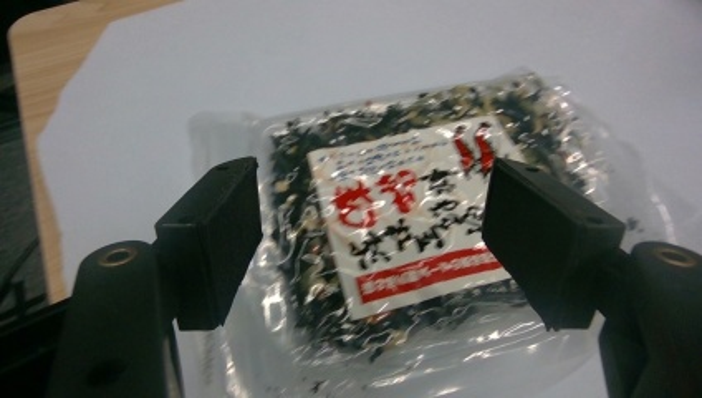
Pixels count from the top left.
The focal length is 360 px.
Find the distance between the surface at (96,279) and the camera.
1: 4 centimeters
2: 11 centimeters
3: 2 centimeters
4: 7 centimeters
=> 4
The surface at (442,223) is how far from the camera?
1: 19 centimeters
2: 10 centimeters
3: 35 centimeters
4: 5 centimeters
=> 1
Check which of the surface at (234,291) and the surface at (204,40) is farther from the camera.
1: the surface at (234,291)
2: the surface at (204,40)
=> 2
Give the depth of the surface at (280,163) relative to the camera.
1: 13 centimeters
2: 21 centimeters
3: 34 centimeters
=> 2
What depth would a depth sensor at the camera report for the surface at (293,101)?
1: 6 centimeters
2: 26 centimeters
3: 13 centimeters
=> 2
